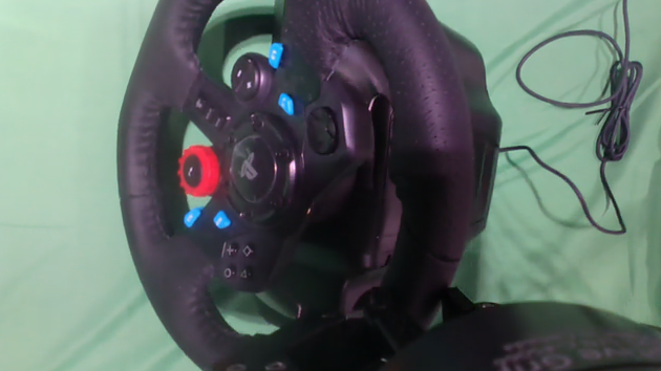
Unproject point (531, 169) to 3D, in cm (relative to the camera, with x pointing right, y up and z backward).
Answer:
(21.2, 1.7, -49.9)

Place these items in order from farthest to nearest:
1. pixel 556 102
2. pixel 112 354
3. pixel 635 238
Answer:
pixel 635 238 > pixel 556 102 > pixel 112 354

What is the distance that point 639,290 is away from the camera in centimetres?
55.0

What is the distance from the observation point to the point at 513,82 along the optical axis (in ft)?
1.572

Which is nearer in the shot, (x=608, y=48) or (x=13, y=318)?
(x=13, y=318)

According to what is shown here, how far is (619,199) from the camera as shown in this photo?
524 millimetres

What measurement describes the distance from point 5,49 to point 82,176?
0.117 metres

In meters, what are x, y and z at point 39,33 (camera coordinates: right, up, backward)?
(-0.238, 0.125, -0.393)

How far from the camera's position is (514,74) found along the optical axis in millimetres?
478

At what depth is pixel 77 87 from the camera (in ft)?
1.329

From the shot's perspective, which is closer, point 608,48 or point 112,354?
point 112,354

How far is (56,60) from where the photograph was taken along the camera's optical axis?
1.308ft

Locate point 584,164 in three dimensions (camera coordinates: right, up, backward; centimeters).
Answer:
(27.3, 2.3, -50.9)

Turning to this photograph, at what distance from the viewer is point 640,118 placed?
50.9 cm

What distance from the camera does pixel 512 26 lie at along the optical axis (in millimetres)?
469

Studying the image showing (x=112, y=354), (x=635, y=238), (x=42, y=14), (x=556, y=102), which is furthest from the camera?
(x=635, y=238)

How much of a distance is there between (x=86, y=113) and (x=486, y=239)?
1.325ft

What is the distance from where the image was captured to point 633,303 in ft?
1.806

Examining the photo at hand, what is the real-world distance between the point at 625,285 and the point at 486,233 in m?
0.192

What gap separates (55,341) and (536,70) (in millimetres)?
528

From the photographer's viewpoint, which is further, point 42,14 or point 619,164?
point 619,164

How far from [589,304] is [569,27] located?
30.5 centimetres

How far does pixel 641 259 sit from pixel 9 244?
0.649m
